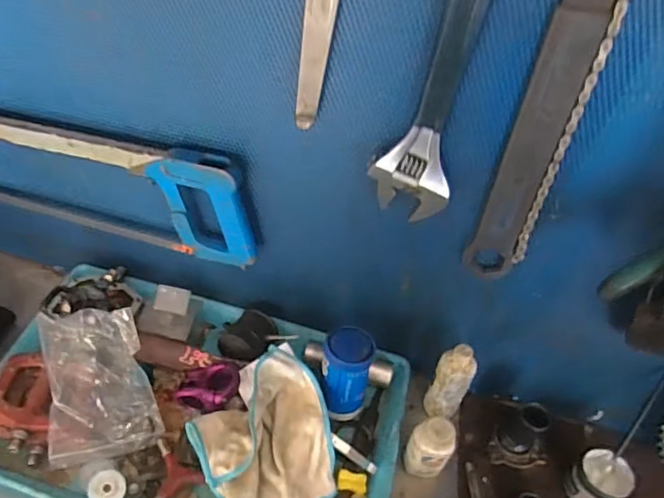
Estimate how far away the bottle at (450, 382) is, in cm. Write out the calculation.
Edge pixels: (466, 344), (435, 417)
Physical size ≈ 9.0 cm
Size in the image = √((466 − 435)² + (417 − 344)²) = 79 px
Focal length ≈ 560 px
Depth = focal length × physical size ÷ size in the image = 560 × 9.0 ÷ 79 = 63.8 cm
